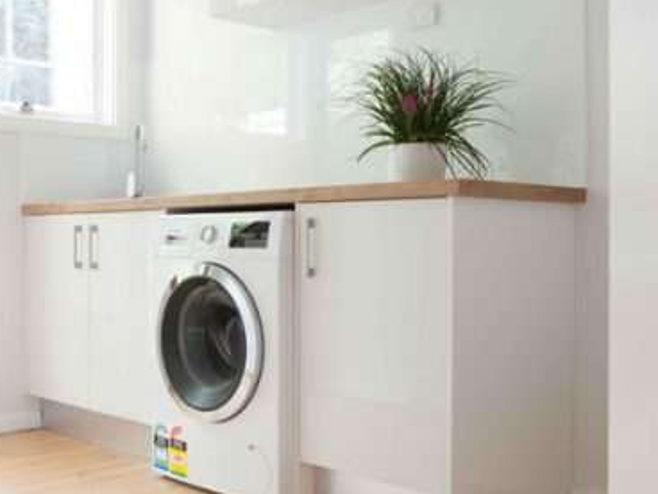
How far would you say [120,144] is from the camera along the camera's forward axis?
3.94 m

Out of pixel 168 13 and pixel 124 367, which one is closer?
pixel 124 367

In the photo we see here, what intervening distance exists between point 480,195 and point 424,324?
0.34 m

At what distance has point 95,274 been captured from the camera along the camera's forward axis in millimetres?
3212

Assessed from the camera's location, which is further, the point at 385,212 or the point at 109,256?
the point at 109,256

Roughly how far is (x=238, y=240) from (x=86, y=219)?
961 millimetres

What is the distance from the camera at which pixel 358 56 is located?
122 inches

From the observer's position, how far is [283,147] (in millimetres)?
3390

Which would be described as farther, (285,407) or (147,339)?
(147,339)

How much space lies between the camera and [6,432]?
3.48m

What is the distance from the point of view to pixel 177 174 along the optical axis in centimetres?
385

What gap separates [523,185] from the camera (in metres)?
2.32

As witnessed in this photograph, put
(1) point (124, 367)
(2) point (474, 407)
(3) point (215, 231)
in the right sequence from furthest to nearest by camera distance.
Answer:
(1) point (124, 367)
(3) point (215, 231)
(2) point (474, 407)

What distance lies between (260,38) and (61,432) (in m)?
1.76

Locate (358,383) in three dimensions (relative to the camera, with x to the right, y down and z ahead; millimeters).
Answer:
(75, 354, 2305)

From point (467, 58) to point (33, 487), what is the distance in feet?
6.22

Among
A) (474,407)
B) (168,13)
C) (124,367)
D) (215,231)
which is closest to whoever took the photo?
(474,407)

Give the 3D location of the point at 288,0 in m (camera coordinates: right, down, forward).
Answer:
(-0.14, -0.83, 3.01)

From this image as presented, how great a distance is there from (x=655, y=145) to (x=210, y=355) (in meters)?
2.30

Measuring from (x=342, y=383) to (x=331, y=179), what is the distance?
3.41ft

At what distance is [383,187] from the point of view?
7.32 ft

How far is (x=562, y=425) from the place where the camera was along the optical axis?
2.53 metres

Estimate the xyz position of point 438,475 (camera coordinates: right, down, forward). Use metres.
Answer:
(0.26, 0.55, 2.15)
